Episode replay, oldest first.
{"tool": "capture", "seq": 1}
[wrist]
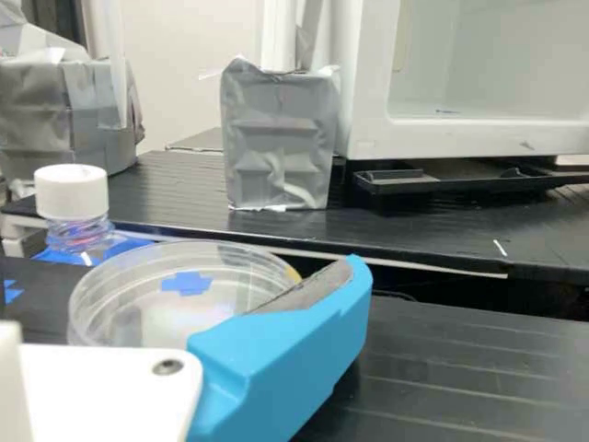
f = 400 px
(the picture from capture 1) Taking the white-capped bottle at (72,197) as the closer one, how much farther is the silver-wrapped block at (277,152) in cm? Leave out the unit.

9

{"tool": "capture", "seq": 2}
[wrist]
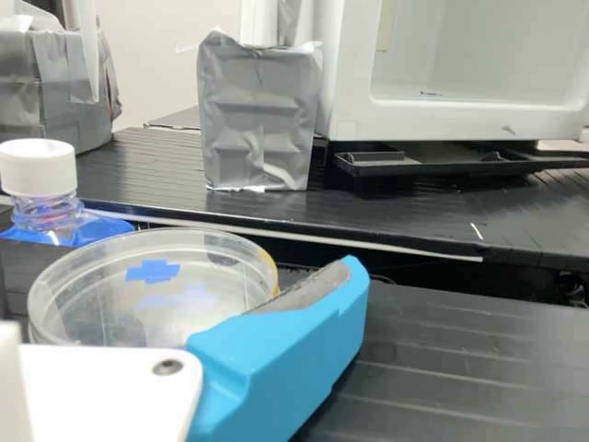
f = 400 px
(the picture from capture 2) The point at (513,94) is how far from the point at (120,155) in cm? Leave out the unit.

48

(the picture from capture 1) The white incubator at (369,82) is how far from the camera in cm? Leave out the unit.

33

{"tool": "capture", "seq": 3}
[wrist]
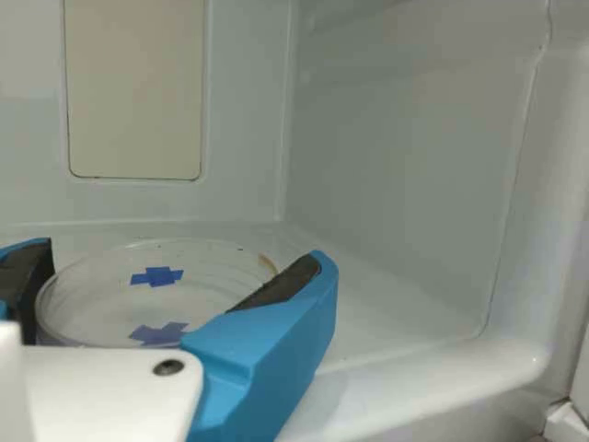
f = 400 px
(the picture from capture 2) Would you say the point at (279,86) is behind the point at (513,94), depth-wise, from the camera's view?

Nope.

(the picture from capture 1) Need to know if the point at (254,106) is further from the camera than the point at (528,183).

Nope.

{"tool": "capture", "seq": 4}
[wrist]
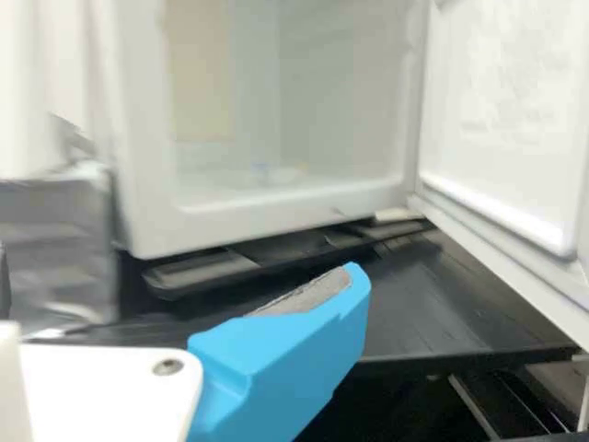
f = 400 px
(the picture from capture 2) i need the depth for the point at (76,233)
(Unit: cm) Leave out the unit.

25

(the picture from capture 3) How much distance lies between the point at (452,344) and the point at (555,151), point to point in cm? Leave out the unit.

10

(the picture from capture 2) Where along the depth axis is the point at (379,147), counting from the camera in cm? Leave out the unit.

39

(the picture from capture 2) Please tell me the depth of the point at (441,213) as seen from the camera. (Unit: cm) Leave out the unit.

31

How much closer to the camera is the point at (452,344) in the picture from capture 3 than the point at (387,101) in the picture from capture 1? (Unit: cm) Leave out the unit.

16

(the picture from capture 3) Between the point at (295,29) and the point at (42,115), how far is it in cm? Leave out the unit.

22

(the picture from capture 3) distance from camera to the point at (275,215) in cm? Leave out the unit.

40

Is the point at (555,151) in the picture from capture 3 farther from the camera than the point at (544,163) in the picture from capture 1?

Nope.

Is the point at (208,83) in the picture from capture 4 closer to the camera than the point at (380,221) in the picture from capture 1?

Nope.

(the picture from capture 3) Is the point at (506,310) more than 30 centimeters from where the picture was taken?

Nope.

